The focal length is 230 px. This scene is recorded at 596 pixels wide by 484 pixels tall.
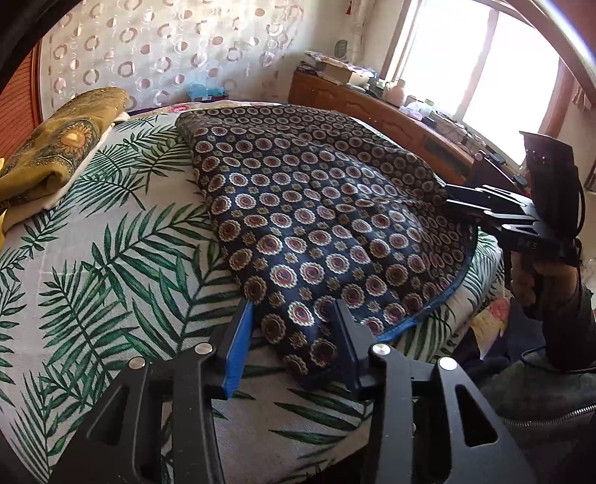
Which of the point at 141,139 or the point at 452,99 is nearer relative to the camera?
the point at 141,139

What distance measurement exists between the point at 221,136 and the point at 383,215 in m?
0.170

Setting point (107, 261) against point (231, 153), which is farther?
point (231, 153)

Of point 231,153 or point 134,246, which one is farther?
point 231,153

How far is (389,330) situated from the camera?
0.126m

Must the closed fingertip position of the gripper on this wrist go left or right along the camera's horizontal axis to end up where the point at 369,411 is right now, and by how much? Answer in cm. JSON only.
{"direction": "right", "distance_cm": 4.4}

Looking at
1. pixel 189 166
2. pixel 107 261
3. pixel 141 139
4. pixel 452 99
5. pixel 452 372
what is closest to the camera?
pixel 452 372

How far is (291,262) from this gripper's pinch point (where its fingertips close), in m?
0.029

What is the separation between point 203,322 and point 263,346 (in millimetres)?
36

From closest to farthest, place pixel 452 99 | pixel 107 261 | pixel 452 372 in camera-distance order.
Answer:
pixel 452 372
pixel 107 261
pixel 452 99

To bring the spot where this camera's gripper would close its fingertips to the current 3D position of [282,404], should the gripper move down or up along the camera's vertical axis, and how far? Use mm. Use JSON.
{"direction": "down", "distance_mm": 44}

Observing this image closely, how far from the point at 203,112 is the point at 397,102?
67.80 inches

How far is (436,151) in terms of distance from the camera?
1088 millimetres

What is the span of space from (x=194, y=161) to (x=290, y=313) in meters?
0.162

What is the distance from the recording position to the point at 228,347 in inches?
3.08

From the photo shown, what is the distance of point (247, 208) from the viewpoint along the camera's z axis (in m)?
0.161

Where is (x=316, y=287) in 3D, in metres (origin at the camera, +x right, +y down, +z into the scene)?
(0.014, 0.021, 0.132)

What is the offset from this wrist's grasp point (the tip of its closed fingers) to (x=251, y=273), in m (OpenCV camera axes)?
(-0.023, -0.021, 0.002)

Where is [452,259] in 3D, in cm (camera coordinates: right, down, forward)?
(16.1, 0.9, 19.0)

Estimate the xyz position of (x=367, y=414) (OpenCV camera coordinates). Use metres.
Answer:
(0.042, 0.091, 0.100)

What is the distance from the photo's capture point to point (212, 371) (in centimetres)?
7.0

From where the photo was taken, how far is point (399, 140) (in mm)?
1256

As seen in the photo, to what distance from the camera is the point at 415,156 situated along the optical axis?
0.252m

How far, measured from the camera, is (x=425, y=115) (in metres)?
1.273

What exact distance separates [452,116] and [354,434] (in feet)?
6.509

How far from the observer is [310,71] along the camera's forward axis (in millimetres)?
1691

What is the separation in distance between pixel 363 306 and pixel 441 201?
0.618ft
